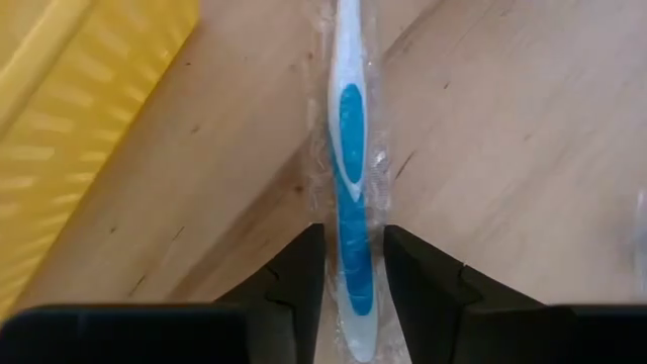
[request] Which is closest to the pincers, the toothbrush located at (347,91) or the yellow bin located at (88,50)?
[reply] toothbrush
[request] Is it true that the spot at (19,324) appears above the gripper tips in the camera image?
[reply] no
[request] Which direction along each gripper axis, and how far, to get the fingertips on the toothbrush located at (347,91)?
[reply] left: 0.4 cm, up: 4.8 cm, forward: 1.0 cm
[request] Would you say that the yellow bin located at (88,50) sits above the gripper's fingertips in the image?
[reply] yes
